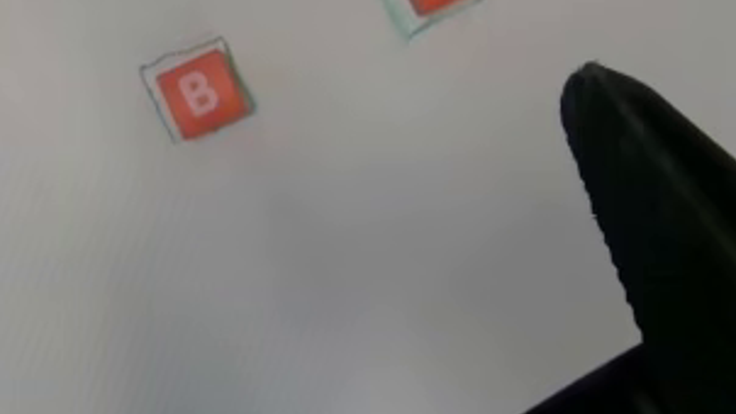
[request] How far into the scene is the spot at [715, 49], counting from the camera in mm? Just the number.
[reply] 377
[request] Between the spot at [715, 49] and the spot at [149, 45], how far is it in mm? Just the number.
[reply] 248
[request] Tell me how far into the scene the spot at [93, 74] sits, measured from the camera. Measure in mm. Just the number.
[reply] 324
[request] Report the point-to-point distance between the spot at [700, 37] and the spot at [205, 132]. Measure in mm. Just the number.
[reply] 221
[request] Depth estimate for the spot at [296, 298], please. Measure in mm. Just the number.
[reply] 352
